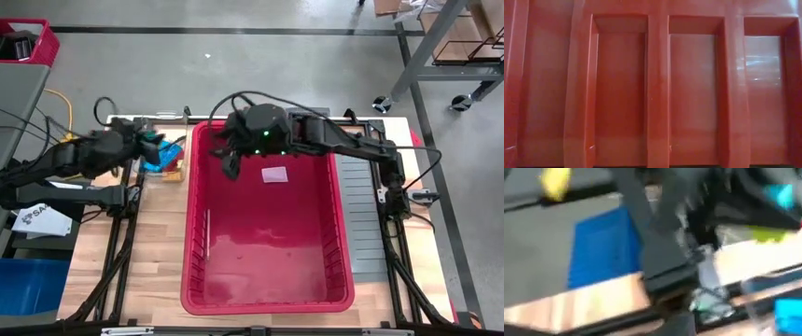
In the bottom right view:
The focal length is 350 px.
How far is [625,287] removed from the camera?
71.0 cm

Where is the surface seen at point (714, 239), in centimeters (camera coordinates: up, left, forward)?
(2.8, -13.2, 73.7)

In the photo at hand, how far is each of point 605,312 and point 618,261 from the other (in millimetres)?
466

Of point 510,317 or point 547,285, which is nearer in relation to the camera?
point 510,317

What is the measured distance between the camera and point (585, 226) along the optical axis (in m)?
1.345

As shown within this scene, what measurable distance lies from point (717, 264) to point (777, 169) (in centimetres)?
189.3

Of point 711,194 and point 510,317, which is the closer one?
point 711,194

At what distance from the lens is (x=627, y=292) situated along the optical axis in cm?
69.7

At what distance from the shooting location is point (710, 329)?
1.874 feet

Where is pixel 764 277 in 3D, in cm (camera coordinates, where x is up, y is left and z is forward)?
(-4.7, -20.1, 60.8)

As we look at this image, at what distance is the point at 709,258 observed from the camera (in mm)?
678

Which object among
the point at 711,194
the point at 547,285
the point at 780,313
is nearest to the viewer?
the point at 711,194

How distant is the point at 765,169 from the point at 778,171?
2.203 meters

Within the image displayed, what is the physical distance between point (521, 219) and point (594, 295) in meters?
1.990

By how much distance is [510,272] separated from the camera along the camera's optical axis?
2.132m

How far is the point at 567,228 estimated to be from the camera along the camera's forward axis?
2341 millimetres

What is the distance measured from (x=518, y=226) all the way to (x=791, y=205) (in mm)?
2401

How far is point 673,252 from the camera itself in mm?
492

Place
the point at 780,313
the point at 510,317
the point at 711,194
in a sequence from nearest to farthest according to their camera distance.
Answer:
the point at 711,194, the point at 780,313, the point at 510,317

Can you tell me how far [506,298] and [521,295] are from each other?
7.7 centimetres

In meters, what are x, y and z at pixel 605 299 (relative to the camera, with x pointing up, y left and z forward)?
(-0.091, 0.085, 0.701)

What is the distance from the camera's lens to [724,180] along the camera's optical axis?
0.871 ft
